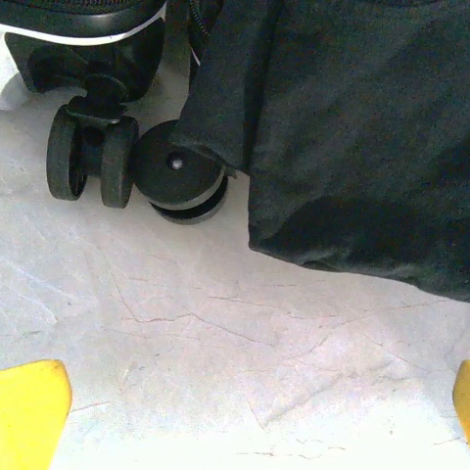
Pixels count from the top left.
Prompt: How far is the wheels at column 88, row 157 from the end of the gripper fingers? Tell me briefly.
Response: 18.1 cm from the fingertips.

